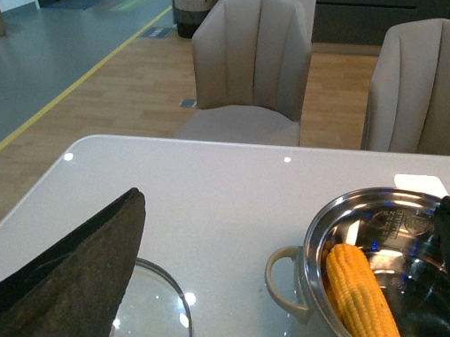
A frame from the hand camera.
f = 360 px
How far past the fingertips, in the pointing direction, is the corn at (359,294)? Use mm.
141 millimeters.
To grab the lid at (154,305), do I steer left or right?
Left.
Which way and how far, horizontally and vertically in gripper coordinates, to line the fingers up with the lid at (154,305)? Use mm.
Left by 137 millimeters, then down by 344 millimeters.
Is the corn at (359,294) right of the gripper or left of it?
Right.
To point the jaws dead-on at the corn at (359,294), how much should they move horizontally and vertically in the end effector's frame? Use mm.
Right by 92 millimeters, then down by 242 millimeters.
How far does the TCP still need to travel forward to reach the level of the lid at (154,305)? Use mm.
197 millimeters.
